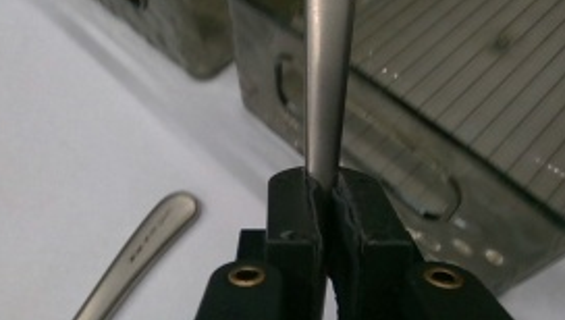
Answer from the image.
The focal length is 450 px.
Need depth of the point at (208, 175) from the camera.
about 0.21 metres
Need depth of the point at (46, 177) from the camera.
about 0.22 metres
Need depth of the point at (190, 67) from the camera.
about 0.24 metres
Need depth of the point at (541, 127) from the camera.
about 0.22 metres
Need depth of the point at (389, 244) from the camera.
about 0.07 metres
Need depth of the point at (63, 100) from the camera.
about 0.24 metres
